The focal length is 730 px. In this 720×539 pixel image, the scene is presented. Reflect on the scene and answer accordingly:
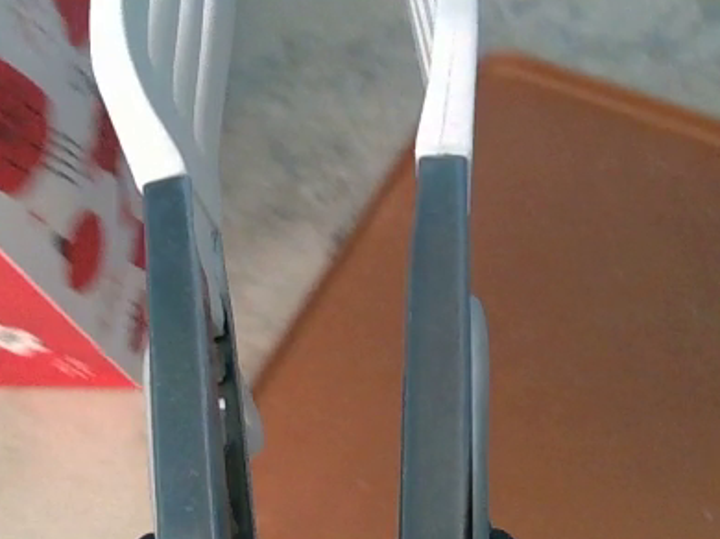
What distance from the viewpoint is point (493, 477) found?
369mm

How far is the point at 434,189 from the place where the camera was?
94mm

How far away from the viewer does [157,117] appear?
10.2 cm

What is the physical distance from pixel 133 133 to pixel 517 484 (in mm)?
315

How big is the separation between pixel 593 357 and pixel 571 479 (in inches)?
2.68

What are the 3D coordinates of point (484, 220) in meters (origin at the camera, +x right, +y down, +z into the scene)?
(0.074, -0.029, 0.443)

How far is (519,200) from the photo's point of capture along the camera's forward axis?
1.469ft

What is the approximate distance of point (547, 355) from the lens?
398 mm

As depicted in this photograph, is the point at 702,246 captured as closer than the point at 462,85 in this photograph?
No

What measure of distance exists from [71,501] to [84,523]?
1.6 centimetres

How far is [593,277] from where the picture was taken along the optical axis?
41.9 cm

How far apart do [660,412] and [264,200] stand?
26.4 centimetres

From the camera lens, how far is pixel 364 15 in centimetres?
54.1

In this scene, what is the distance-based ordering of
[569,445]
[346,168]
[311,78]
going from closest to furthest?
[569,445] → [346,168] → [311,78]

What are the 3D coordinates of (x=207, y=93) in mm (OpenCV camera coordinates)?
(-26, -30, 126)

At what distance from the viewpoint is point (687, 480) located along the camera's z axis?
14.22 inches

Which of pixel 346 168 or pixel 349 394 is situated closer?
pixel 349 394

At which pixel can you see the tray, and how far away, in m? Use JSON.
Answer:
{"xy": [626, 346], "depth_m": 0.397}
